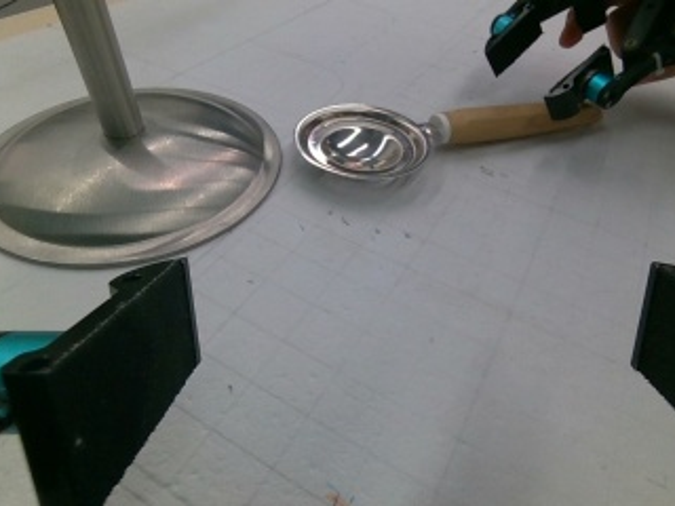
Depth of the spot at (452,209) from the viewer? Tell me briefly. Depth: 23.0cm.
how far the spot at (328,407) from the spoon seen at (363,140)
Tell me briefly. Roughly 15.4cm.
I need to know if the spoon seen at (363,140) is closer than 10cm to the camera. no
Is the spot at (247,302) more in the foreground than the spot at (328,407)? no
